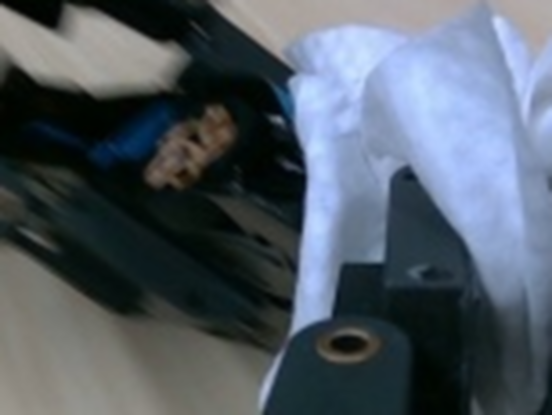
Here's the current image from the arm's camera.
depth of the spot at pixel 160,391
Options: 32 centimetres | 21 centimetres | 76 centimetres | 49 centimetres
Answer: 21 centimetres
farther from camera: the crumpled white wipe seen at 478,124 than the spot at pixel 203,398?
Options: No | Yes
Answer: No
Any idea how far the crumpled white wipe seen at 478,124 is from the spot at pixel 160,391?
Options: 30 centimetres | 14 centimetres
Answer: 14 centimetres
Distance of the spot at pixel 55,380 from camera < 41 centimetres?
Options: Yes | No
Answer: Yes
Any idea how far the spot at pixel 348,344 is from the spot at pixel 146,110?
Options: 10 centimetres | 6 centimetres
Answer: 10 centimetres
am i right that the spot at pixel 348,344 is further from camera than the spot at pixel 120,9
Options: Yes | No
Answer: No
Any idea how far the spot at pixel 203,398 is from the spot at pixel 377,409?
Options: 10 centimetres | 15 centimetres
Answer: 15 centimetres
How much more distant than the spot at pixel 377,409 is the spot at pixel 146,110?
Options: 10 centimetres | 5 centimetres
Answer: 10 centimetres
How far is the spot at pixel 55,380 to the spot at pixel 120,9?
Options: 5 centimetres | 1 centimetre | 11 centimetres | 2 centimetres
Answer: 11 centimetres
